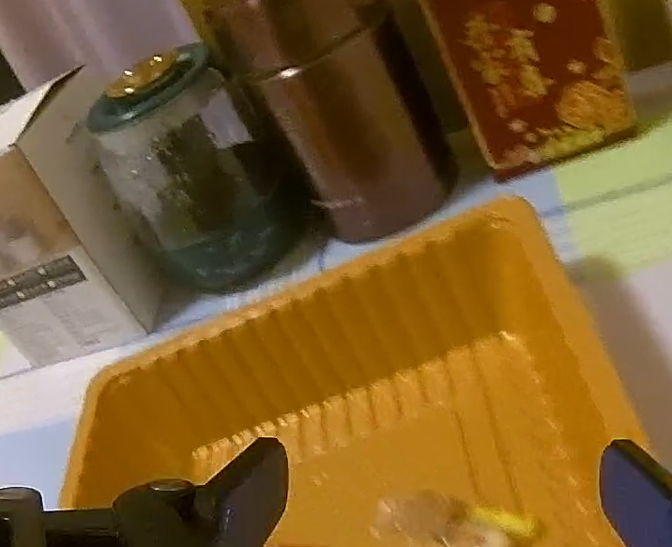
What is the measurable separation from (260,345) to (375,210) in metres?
0.143

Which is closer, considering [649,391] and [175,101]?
[649,391]

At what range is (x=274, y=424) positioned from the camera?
0.403 meters

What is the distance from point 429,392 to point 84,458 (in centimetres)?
19.2

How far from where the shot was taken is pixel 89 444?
36.7 centimetres

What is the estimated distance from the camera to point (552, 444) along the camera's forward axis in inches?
12.11

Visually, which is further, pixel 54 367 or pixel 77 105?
pixel 54 367

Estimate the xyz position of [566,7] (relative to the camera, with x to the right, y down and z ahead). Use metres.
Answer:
(0.137, -0.165, 0.393)

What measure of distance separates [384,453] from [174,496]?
10.48 inches

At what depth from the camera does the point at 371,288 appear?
367mm

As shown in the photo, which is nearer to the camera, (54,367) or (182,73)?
(182,73)

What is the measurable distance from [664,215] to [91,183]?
39.9 cm

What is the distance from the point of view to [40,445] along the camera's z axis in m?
0.491

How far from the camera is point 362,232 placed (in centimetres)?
49.3

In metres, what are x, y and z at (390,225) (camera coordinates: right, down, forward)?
(0.038, -0.033, 0.486)

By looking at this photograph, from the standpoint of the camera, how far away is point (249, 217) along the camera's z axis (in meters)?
0.496

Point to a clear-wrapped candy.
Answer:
(437, 523)

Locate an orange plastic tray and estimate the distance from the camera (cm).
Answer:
(353, 311), 37.2 cm

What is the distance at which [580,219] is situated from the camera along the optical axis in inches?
16.36
